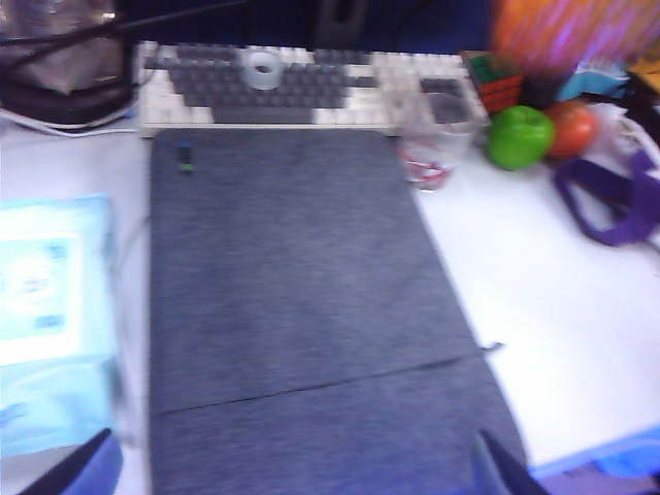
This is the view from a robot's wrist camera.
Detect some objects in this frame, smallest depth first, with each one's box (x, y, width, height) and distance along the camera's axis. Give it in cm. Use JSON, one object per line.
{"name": "light blue plastic package", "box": [0, 196, 116, 261], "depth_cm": 31.6}
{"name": "dark gray felt mat", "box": [151, 130, 371, 364], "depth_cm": 39.5}
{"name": "clear plastic cup", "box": [397, 93, 84, 98], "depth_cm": 51.5}
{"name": "computer keyboard", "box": [136, 41, 352, 96], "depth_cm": 54.0}
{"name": "purple strap", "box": [554, 150, 106, 96], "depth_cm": 56.5}
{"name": "white tape roll", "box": [242, 50, 42, 40], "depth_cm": 56.6}
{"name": "green apple", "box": [488, 105, 67, 65], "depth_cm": 59.3}
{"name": "red tomato", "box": [544, 100, 54, 59], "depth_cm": 61.5}
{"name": "rubik's cube", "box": [461, 51, 62, 62], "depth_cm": 64.0}
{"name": "light blue plastic package", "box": [556, 62, 73, 39], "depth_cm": 71.5}

